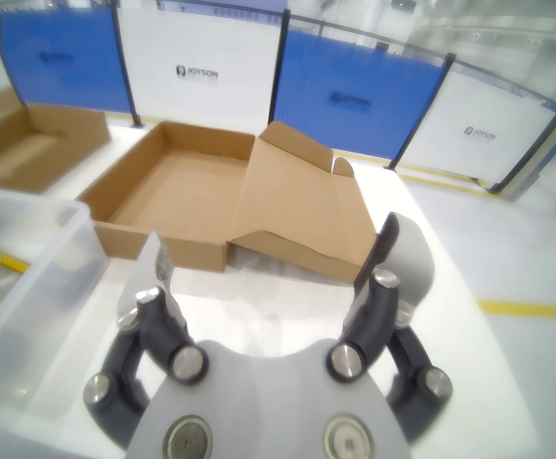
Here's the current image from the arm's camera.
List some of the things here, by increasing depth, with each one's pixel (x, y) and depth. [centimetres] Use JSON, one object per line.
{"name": "open brown cardboard box", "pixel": [277, 193], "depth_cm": 36.4}
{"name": "white barrier panel", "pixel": [212, 71], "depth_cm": 193.0}
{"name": "blue barrier panel", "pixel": [343, 95], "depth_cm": 200.2}
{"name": "white barrier panel", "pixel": [473, 127], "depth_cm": 213.4}

